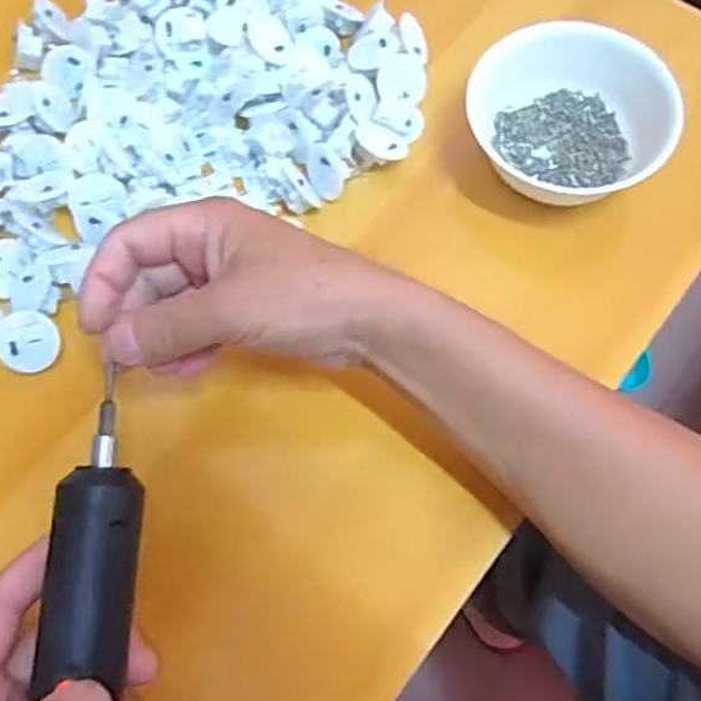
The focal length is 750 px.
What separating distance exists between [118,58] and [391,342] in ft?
0.958

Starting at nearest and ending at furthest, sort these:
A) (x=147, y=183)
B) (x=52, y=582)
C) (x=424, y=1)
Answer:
(x=52, y=582)
(x=147, y=183)
(x=424, y=1)

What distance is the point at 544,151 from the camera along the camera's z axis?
44.5cm

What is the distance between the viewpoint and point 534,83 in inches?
17.82

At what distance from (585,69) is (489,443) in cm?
25.4

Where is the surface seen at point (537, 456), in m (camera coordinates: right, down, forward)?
(0.080, 0.045, 0.319)

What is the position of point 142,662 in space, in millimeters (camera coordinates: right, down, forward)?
(-88, 133, 325)

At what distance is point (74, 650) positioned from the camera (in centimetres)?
29.8

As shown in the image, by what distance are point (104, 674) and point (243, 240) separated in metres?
0.186

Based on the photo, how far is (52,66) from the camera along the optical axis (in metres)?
0.469

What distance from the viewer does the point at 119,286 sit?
33.2 centimetres

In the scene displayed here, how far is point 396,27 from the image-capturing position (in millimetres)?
464

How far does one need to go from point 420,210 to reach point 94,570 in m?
0.275

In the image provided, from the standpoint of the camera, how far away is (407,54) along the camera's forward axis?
46.1cm

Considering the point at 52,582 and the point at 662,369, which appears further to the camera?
the point at 662,369

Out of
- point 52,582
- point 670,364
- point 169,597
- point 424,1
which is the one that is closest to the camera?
point 52,582

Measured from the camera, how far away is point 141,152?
1.453 feet

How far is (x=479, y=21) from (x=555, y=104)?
0.315 ft

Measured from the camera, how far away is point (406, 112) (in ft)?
1.487

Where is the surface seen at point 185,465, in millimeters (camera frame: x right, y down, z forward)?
(-88, 61, 402)

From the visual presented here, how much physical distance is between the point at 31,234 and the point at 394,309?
0.764 feet

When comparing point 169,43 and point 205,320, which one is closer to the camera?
point 205,320

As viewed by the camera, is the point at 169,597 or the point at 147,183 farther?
the point at 147,183
